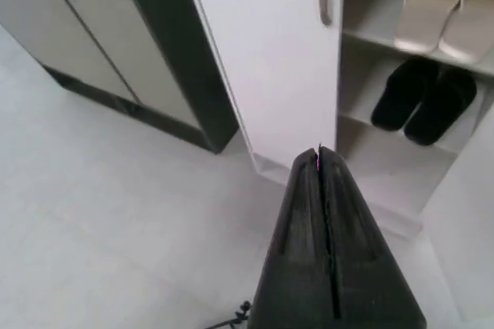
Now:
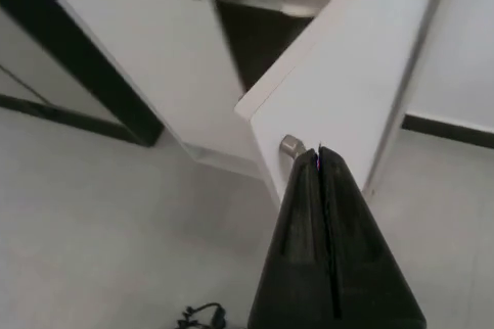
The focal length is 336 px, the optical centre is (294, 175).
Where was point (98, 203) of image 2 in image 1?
[164, 198]
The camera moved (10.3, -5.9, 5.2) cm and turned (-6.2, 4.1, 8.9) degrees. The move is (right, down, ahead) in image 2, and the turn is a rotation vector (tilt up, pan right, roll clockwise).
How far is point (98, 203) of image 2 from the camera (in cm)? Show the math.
Match in image 1: (164, 198)
Lens distortion: small
Without the rotation = (164, 198) rotated by (6.2, -4.1, -8.9) degrees = (139, 184)
Disparity in x = 139 − 98 = 41 px
Pixels from centre = 139 − 294 = -155 px
Depth = (focal length × move right − pixels from centre × move ahead) / disparity = (336 × 10.3 − (-155) × 5.2) / 41 = (3460.8 − (-806)) / 41 = 4266.8 / 41 = 104.1 cm
